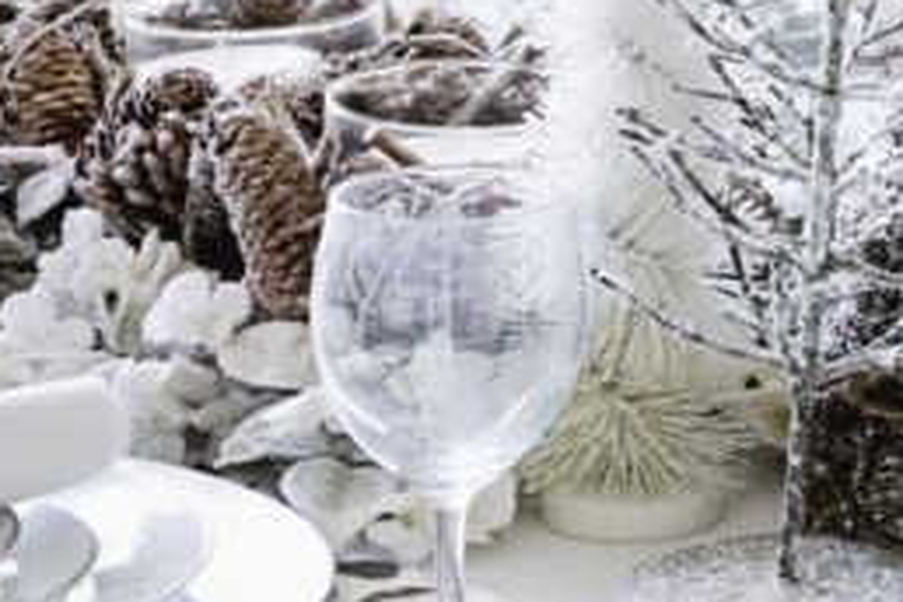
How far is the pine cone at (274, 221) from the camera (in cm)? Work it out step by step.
Edges: (235, 105), (304, 318)
Actual size ~ 8.1 cm
Size in the image = sqrt((304 - 235)**2 + (318 - 105)**2) = 224 px
Focal length ~ 6690 px
Distance from the camera = focal length * actual size / size in the image = 6690 * 8.1 / 224 = 241.9 cm
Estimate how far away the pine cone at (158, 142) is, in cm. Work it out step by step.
Edges: (171, 64), (127, 238)
Actual size ~ 6.7 cm
Size in the image = sqrt((171 - 127)**2 + (238 - 64)**2) = 179 px
Distance from the camera = focal length * actual size / size in the image = 6690 * 6.7 / 179 = 250.4 cm
